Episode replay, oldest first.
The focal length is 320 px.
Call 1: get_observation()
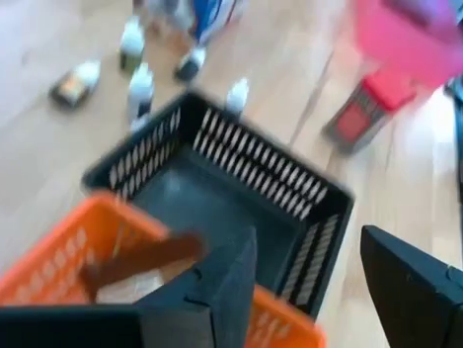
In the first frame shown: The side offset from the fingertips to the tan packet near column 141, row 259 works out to 0.081m to the left.
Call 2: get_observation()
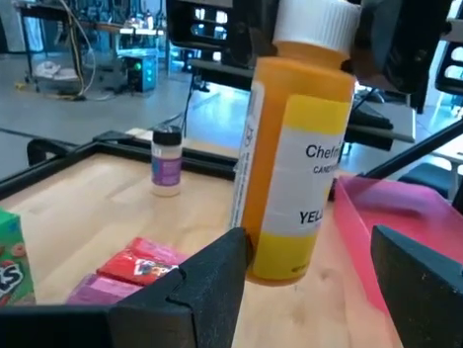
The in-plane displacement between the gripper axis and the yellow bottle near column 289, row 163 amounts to 0.006m to the left and 0.028m up.
